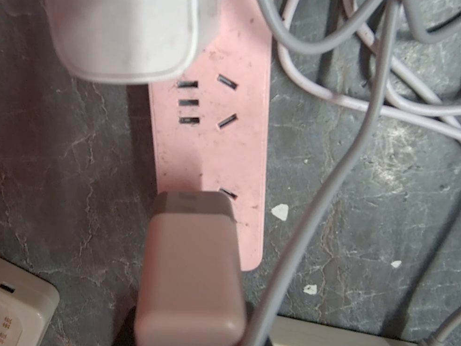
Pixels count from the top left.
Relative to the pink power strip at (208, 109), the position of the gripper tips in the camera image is lower.
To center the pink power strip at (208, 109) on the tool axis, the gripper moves 7 mm to the right and 45 mm up.
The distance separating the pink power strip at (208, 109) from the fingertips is 65 mm.
